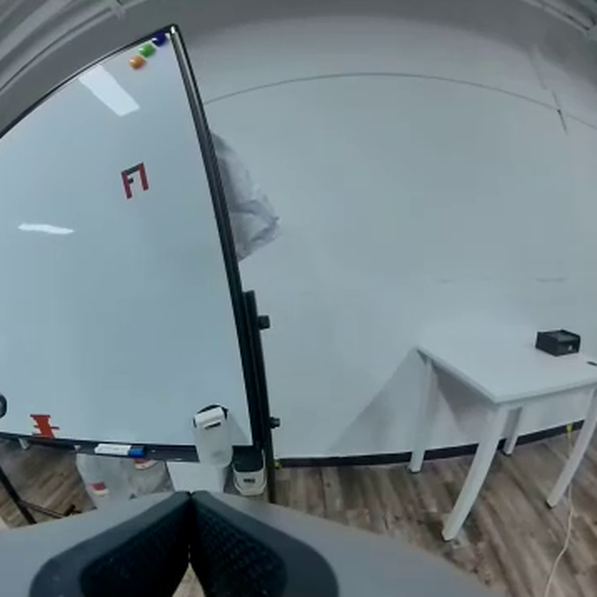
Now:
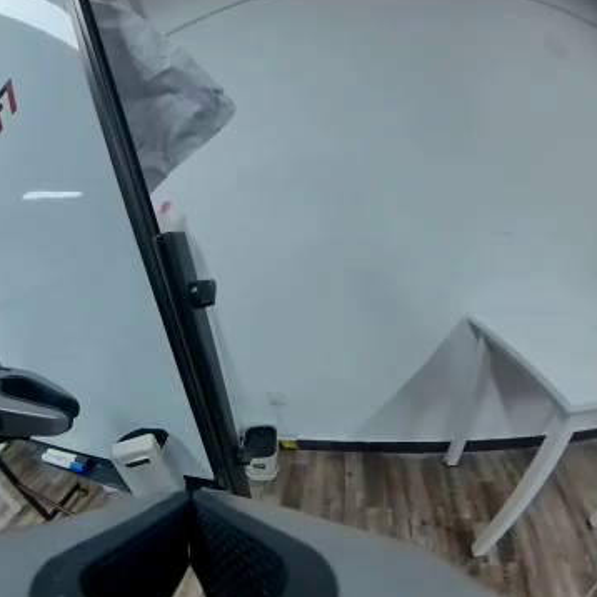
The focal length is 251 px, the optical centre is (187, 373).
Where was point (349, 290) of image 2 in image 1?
[320, 330]
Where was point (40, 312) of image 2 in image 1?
[138, 327]
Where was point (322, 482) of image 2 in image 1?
[305, 493]
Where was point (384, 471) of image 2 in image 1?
[357, 480]
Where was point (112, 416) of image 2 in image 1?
[181, 403]
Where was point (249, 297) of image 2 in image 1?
hidden
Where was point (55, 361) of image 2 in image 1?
[140, 362]
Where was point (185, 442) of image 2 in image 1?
[236, 417]
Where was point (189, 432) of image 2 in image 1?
[240, 408]
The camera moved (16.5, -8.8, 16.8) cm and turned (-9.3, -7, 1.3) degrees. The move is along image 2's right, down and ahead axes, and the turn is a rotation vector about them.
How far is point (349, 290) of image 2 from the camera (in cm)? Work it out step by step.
Same point in image 1: (320, 330)
Lens distortion: too large to triangulate
Estimated depth: about 85.5 cm
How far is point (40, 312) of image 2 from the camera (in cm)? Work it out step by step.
Same point in image 1: (138, 327)
Lens distortion: too large to triangulate
Estimated depth: about 32.0 cm
